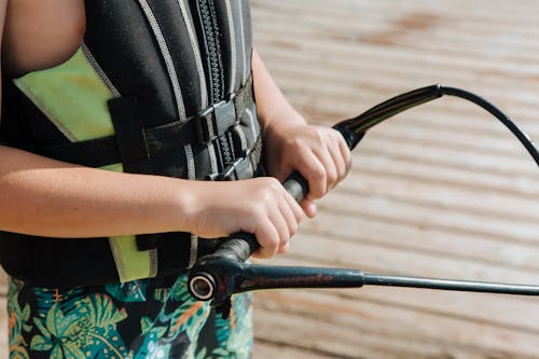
Query: Distance from the black strap located at (150, 135) to the buckle located at (215, 121)? Measure in meters. Digits only.
Result: 0.1
Query: How much distance separates the camera from the buckle located at (215, 121)? Measure in meters. Digits only.
Result: 1.5
